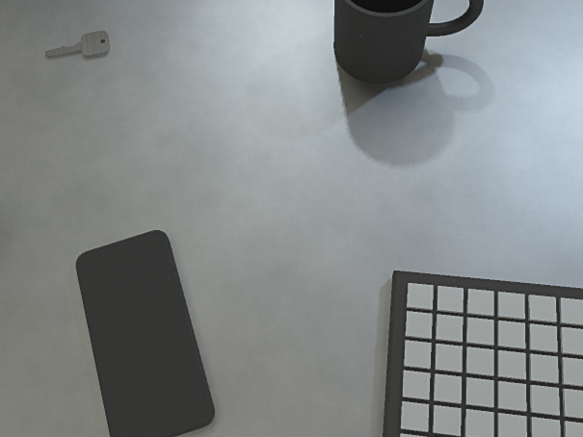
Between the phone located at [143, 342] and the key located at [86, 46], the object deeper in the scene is the key.
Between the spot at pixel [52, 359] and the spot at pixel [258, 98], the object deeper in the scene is the spot at pixel [258, 98].
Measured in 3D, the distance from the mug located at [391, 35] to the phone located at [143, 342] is 27 cm.
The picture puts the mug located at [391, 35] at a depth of 47 cm.
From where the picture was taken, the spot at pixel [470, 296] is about 44 cm away.
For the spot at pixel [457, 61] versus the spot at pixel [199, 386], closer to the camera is the spot at pixel [199, 386].
